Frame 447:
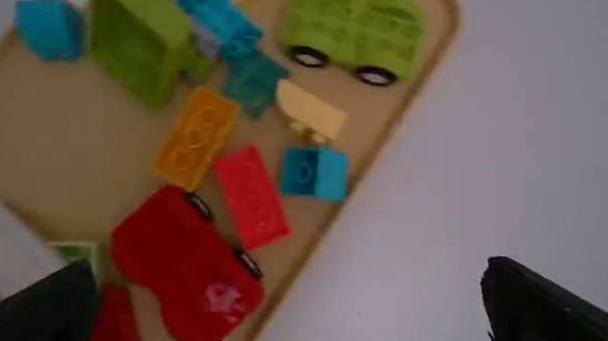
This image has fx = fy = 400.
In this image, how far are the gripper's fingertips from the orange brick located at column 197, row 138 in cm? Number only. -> 18.0
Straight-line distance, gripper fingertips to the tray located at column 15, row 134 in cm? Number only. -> 27.1
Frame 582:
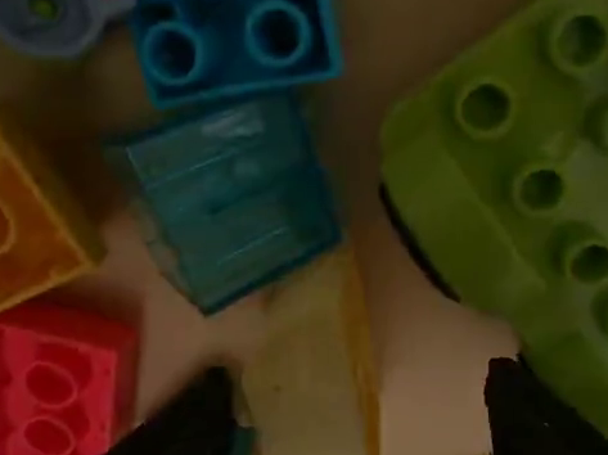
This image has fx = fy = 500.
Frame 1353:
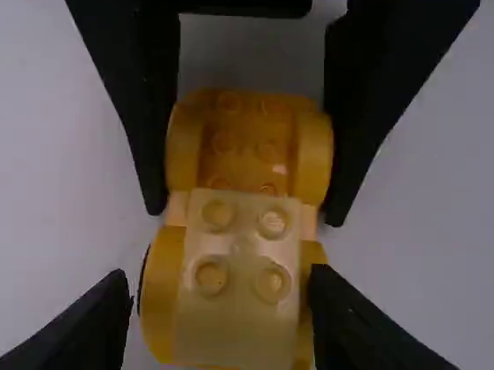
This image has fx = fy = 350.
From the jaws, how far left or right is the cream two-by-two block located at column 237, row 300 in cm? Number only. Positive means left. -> -0.5
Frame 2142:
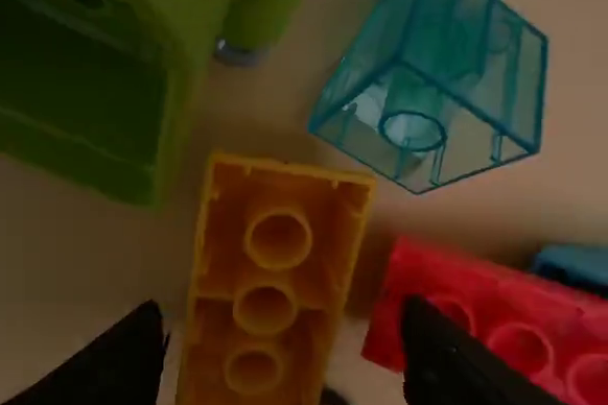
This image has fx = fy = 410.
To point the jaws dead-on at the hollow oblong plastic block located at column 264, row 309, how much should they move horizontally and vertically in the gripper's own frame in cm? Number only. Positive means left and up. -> +0.4, +1.1
